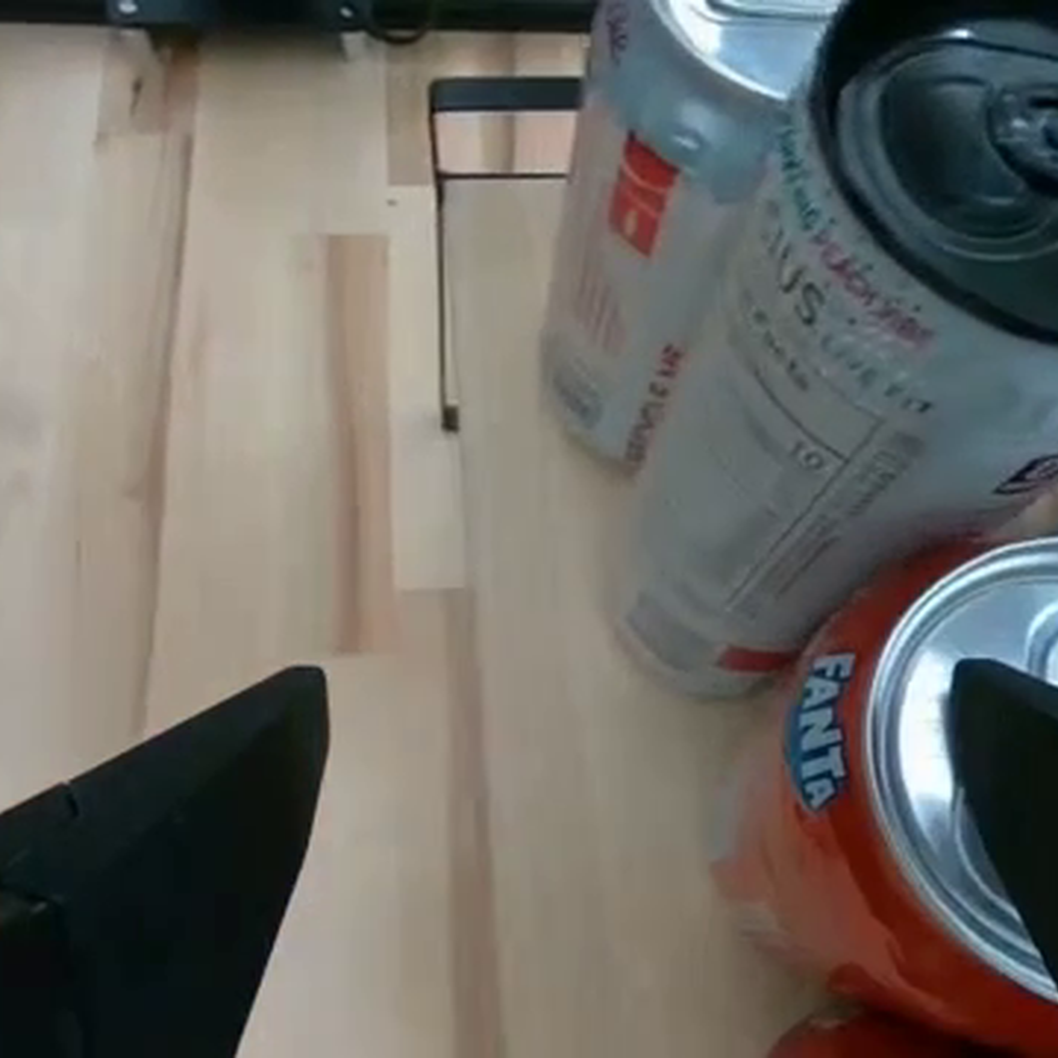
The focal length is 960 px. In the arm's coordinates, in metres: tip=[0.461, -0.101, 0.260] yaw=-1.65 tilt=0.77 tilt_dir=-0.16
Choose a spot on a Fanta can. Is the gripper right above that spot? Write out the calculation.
Fanta can: at (833, 839)
Going straight down, the gripper lands at: (568, 823)
Error right in the image ≈ 0.023 m
Error up in the image ≈ -0.014 m
Image right, in the arm's axes = (cos(yaw), sin(yaw)) = (cos(-1.65), sin(-1.65)) = (-0.079, -0.997)
Image up, in the arm's axes = (-sin(yaw), cos(yaw)) = (0.997, -0.079)
Move = error right × image right + error up × image up = 0.023 × (-0.079, -0.997) + (-0.014) × (0.997, -0.079) = (-0.016, -0.022) m
New position = tip + move = (0.461, -0.101) + (-0.016, -0.022) = (0.445, -0.123) m
Distance to move = √((-0.016)² + (-0.022)²) = 0.027 m
Lined up (within 0.02 m)? 0.027 ≥ 0.02, so no
